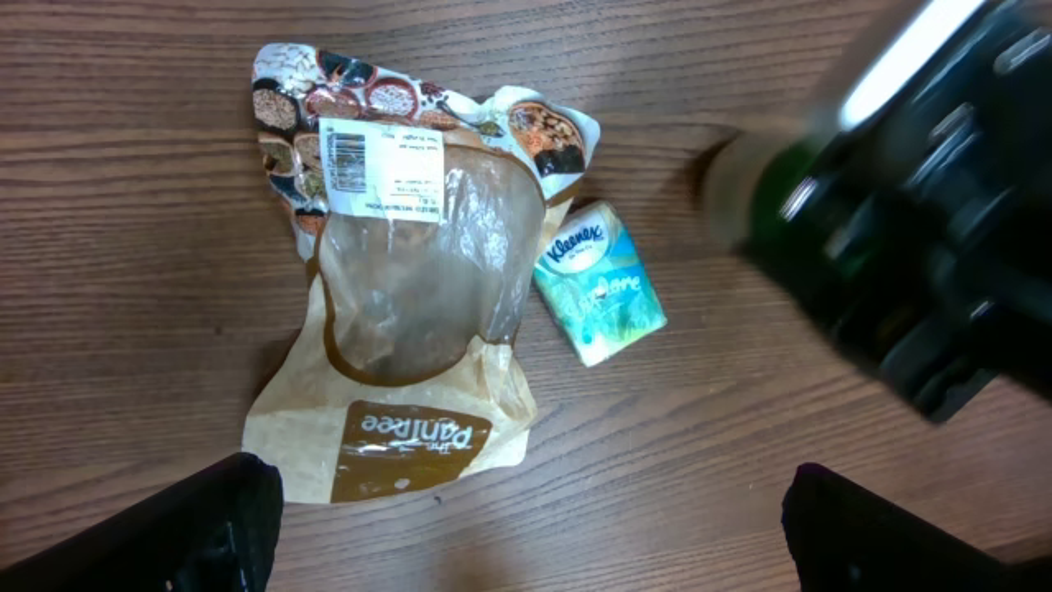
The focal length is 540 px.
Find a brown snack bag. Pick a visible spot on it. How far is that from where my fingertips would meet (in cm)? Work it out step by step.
Where the fingertips would meet: at (523, 486), depth ≈ 9.5 cm
Brown snack bag: at (424, 178), depth ≈ 22.2 cm
Forward = object depth − fingertip depth = 22.2 − 9.5 = 12.7 cm
Right of the fingertips ≈ -4.2 cm
Down from the fingertips ≈ -8.3 cm
Total distance = √(forward² + right² + down²) = √(12.7² + (-4.2)² + (-8.3)²) = 15.7 cm
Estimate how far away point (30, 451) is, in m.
0.263
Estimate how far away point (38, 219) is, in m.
0.239
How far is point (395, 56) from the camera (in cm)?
25.5
